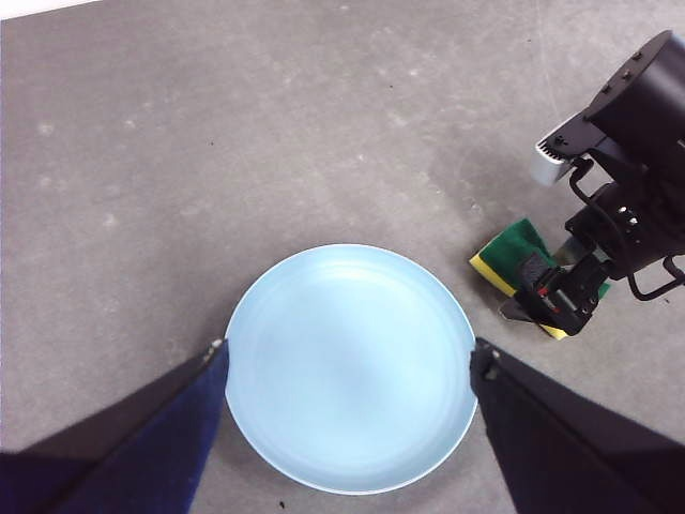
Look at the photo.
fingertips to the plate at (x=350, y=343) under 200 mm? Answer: nope
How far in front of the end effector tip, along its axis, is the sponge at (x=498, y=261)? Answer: 303 mm
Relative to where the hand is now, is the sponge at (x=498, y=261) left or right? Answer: right
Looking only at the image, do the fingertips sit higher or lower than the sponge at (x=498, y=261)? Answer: lower
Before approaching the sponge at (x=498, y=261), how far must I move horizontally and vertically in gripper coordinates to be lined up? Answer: 131 mm right and 85 mm down
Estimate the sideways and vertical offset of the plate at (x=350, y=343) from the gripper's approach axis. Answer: 1 mm left and 139 mm down
